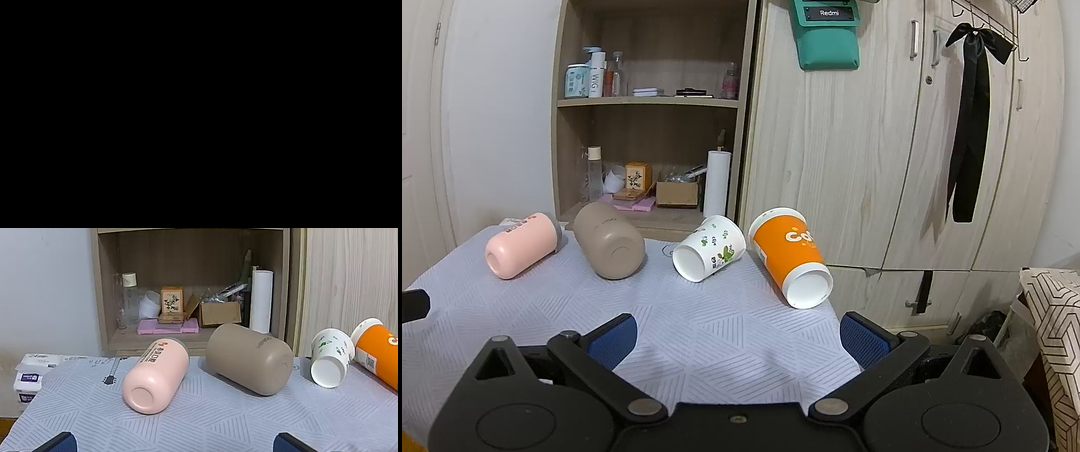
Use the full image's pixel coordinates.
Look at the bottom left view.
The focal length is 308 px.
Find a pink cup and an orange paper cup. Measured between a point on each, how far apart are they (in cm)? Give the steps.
Pink cup: pixel (155, 376), depth ≈ 34.1 cm
Orange paper cup: pixel (388, 361), depth ≈ 37.6 cm
Offset across the image ≈ 34.4 cm
Depth offset = 37.6 - 34.1 = 3.5 cm
Distance = sqrt(offset across the image^2 + depth offset^2) = sqrt(34.4^2 + 3.5^2) = 34.6 cm
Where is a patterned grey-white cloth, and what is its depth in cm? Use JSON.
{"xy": [208, 438], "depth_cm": 31.9}
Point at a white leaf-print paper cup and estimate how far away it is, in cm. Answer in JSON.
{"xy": [332, 362], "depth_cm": 38.4}
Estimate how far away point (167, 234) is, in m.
0.93
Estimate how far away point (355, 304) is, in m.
0.67
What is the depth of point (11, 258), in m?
1.03
